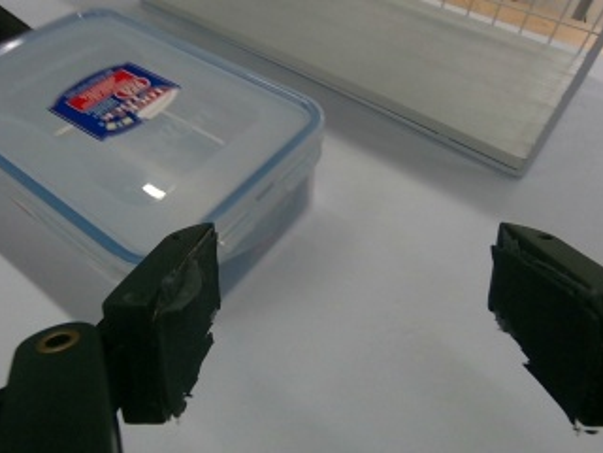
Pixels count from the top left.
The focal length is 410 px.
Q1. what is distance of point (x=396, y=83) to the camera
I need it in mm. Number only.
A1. 309

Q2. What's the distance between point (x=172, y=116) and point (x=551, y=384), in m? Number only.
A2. 0.187

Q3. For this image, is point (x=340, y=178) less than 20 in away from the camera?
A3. yep

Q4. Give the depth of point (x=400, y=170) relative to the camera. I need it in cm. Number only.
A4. 27.3

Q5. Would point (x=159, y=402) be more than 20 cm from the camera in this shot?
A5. nope

